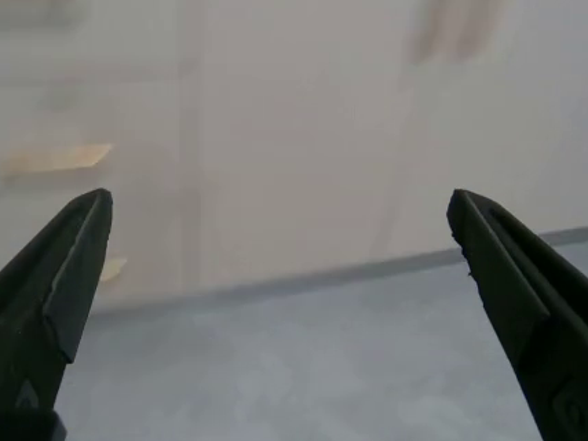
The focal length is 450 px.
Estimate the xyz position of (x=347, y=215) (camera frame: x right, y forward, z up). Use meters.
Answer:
(0.102, 0.906, 0.010)

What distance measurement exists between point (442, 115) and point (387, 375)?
520 millimetres

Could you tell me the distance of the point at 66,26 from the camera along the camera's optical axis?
0.515 meters

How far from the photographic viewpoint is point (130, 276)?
31.03 inches

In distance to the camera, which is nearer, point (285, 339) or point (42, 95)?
point (42, 95)

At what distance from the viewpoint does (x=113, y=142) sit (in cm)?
62.5

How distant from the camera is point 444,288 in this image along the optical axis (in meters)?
1.145

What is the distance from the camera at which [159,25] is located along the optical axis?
556 mm

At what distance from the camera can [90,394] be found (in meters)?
0.790

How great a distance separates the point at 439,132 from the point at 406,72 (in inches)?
6.41

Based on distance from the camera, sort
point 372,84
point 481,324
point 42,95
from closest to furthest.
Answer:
point 42,95, point 372,84, point 481,324

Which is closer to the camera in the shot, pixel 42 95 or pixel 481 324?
pixel 42 95

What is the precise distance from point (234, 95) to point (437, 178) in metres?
0.474

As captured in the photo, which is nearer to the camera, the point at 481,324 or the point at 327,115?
the point at 327,115

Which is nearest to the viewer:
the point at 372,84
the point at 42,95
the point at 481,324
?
the point at 42,95

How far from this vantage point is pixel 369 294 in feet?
3.573

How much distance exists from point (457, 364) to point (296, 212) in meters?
0.492

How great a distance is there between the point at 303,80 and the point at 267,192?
0.204 m

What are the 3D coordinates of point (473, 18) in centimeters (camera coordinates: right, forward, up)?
(27.8, 72.7, 31.7)

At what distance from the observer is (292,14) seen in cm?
61.4

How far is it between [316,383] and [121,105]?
62.6 cm

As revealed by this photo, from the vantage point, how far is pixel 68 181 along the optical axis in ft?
2.079

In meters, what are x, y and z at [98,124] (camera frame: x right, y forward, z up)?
(-0.273, 0.601, 0.133)
